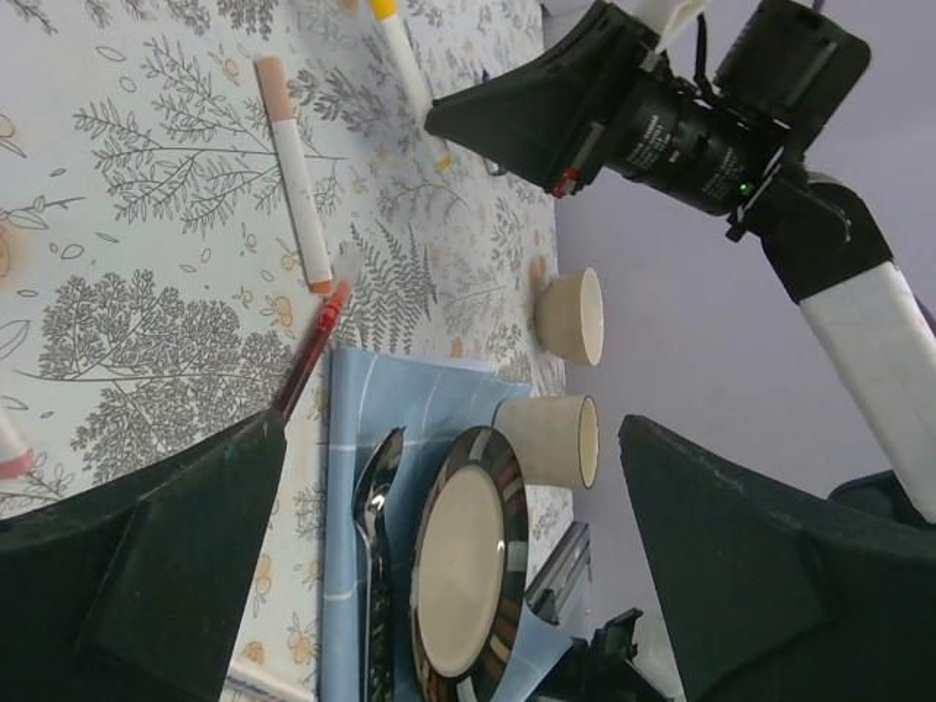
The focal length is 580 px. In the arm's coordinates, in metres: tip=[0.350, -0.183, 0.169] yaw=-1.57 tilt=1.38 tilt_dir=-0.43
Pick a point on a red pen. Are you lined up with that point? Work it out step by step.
Red pen: at (348, 266)
Where the gripper would land if it went straight down: (94, 440)
Gap right in the image ~ 0.132 m
Gap up in the image ~ 0.114 m
Image right, in the arm's axes = (cos(yaw), sin(yaw)) = (cos(-1.57), sin(-1.57)) = (0.001, -1.000)
Image up, in the arm's axes = (-sin(yaw), cos(yaw)) = (1.000, 0.001)
Move = gap right * image right + gap up * image up = 0.132 * (0.001, -1.000) + 0.114 * (1.000, 0.001) = (0.114, -0.132) m
Target = tip + move = (0.350, -0.183) + (0.114, -0.132) = (0.464, -0.315) m
Length of the move = sqrt(0.114**2 + (-0.132)**2) = 0.174 m
Lined up (within 0.02 m)? 0.174 >= 0.02, so no
